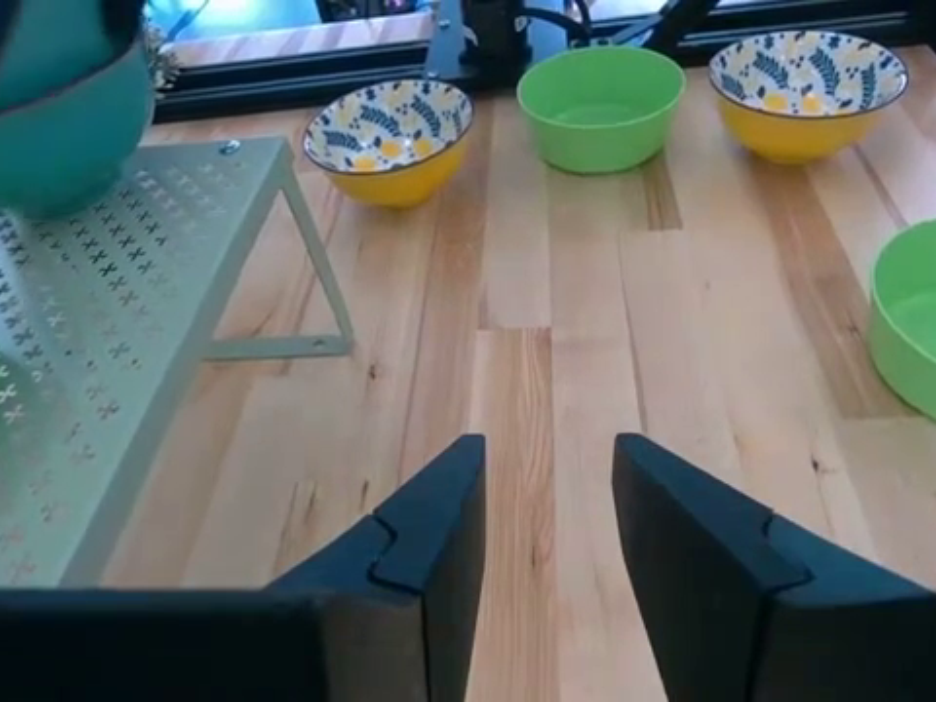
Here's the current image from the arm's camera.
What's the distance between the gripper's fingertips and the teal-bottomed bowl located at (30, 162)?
21.9 centimeters

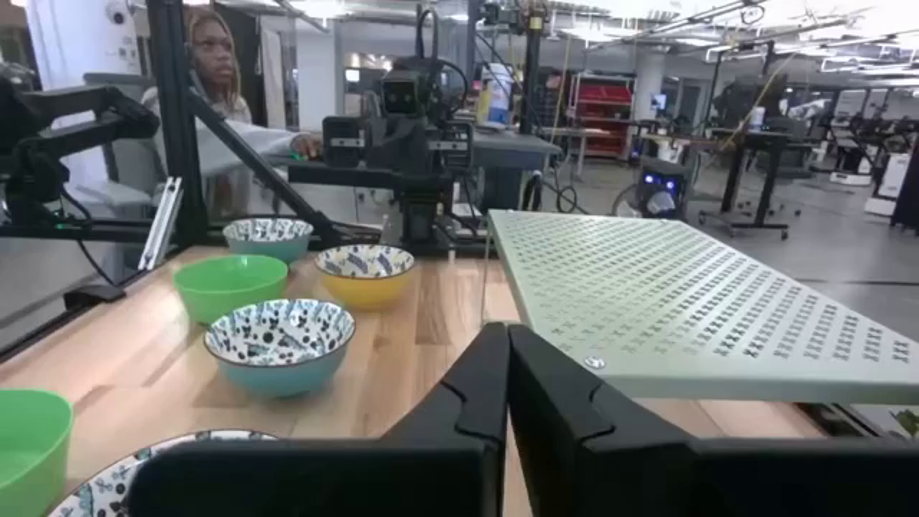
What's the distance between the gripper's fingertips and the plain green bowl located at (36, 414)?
36.1 centimeters

